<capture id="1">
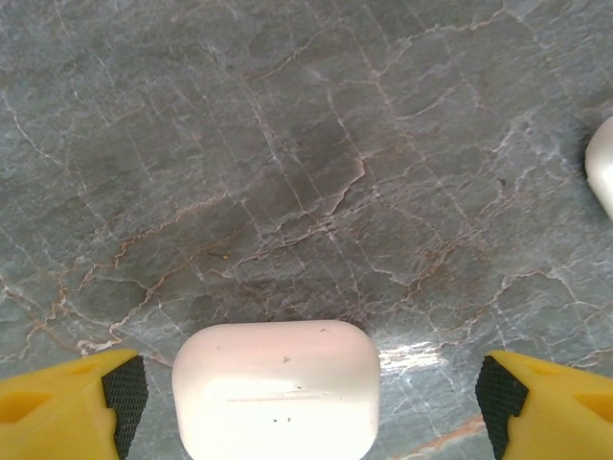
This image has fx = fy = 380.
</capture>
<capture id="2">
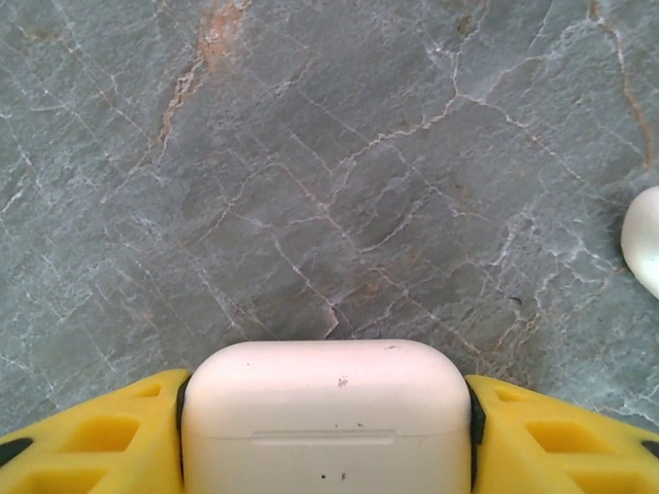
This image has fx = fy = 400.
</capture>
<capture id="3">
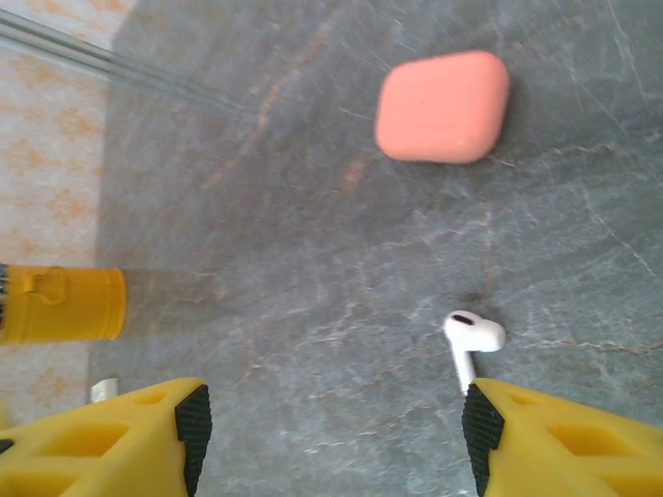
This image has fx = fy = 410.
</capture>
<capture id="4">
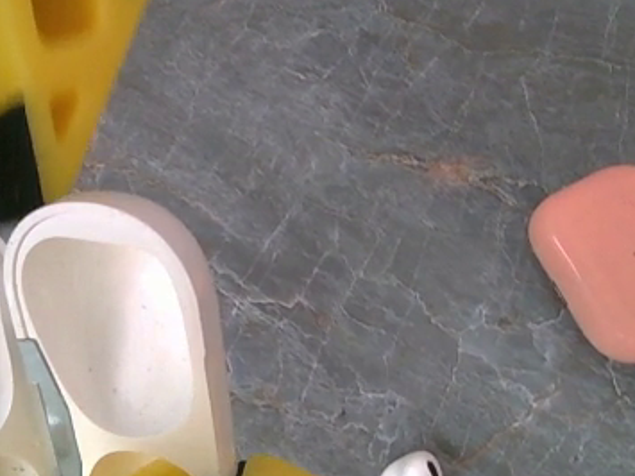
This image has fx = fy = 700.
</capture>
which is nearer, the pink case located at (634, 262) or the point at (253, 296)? the pink case located at (634, 262)
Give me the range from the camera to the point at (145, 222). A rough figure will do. approximately 7 centimetres
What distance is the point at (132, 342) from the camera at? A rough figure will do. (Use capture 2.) approximately 11 centimetres
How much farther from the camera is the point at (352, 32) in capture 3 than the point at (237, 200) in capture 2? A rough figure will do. 14 centimetres
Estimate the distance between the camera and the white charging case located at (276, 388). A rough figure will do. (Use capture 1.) approximately 10 centimetres
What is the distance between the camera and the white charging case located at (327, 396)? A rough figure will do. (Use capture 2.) approximately 7 centimetres
